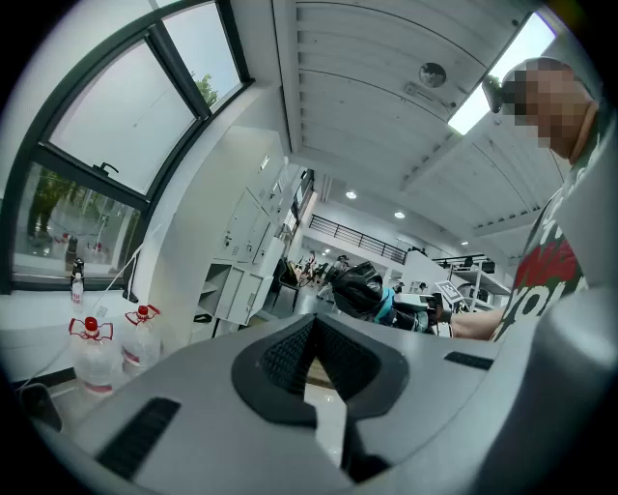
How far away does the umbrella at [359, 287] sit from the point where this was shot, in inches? 11.8in
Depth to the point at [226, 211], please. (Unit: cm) 72.6cm
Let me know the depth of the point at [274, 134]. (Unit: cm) 80.8cm
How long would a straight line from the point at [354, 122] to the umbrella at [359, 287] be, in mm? 1986mm
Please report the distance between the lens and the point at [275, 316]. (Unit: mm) 1873mm
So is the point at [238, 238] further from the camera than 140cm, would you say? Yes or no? no
